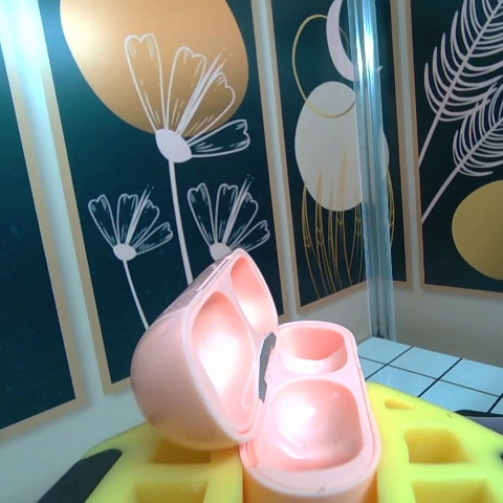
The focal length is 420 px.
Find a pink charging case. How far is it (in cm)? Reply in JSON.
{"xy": [308, 437], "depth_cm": 7.0}
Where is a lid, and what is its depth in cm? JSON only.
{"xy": [208, 346], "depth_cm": 6.8}
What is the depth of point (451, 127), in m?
0.765
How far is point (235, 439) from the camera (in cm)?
6.0
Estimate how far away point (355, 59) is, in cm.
84.0
